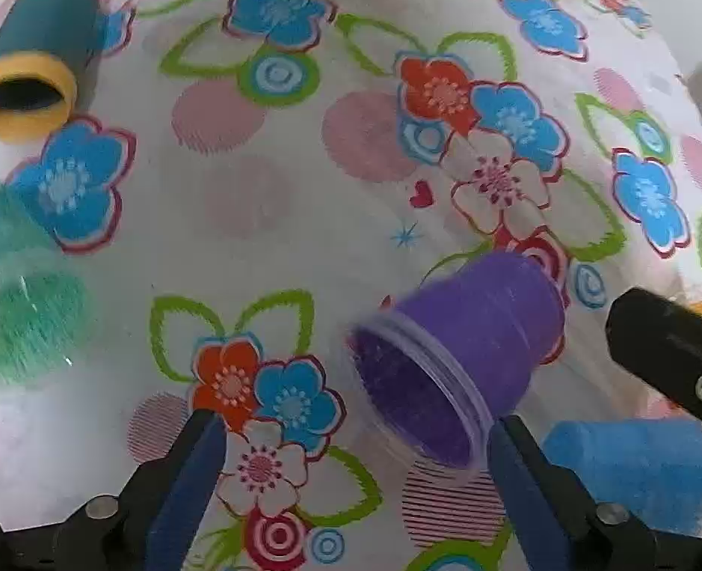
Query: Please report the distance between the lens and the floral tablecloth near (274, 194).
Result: 227 millimeters
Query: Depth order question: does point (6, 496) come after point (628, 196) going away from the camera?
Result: nope
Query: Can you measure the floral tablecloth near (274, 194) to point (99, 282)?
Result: 98 millimeters
